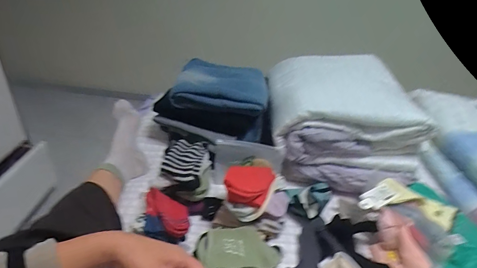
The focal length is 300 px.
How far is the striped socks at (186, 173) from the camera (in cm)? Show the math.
Endpoints: (185, 139), (185, 198)
Real span ≈ 13.2 cm
Span in the image = 198 - 139 = 59 px
Depth = focal length × real span / span in the image = 300 × 13.2 / 59 = 67.1 cm
